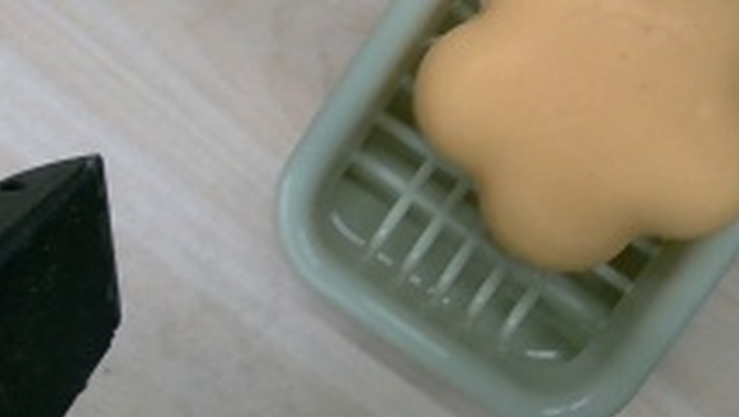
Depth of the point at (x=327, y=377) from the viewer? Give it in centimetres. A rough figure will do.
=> 19
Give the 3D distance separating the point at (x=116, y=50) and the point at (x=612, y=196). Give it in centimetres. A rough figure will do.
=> 13
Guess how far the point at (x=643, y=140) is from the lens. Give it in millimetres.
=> 128
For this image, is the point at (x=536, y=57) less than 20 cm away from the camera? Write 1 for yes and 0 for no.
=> 1
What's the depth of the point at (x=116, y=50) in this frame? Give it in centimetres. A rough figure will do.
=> 19
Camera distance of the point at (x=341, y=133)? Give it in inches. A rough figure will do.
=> 6
